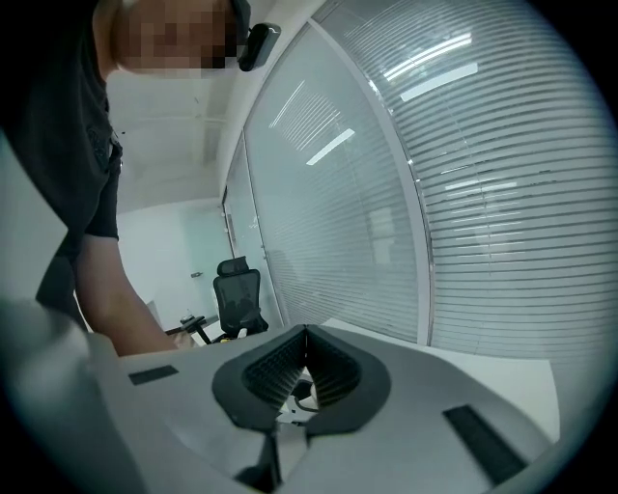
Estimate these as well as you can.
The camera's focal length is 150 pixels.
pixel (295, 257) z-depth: 82.8 centimetres
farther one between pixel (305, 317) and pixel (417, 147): Pixel (305, 317)
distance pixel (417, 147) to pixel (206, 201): 337.5 centimetres
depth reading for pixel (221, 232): 270.4 centimetres
